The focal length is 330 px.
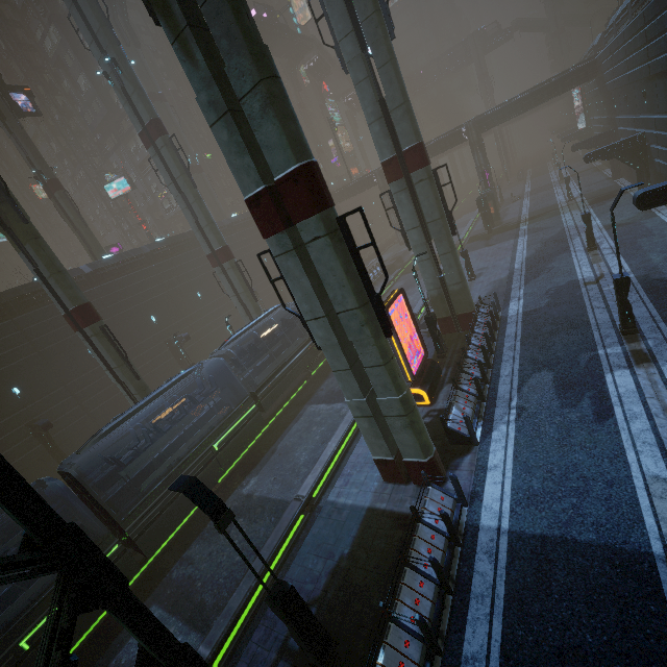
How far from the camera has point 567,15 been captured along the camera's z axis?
6550cm

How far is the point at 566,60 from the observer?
6700cm

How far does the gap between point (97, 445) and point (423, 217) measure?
3046 centimetres

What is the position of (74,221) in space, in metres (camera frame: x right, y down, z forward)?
(-24.72, -10.69, 31.83)

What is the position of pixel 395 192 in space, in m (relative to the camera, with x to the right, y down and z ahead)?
(3.20, -7.30, 17.23)

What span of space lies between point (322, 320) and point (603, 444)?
8940 mm

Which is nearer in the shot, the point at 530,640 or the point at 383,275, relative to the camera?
the point at 530,640

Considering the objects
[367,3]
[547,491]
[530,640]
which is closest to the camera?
[530,640]

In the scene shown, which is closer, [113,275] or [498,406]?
[498,406]

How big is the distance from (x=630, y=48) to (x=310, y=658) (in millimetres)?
38377

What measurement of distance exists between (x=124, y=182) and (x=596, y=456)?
52967 mm

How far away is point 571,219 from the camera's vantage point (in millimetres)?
29531

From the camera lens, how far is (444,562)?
8.51m

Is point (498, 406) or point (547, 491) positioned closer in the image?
point (547, 491)

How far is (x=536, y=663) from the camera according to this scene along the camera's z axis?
638 centimetres

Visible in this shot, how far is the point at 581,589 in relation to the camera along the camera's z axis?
707 cm

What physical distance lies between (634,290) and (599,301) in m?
1.48

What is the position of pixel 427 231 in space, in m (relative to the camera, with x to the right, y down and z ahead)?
(4.92, -5.30, 17.41)

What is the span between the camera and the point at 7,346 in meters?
24.2

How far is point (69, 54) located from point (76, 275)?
38943mm

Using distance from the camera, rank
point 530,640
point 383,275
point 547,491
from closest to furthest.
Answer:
point 530,640 → point 547,491 → point 383,275

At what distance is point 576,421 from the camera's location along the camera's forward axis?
1078 cm

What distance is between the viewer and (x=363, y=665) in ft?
24.5
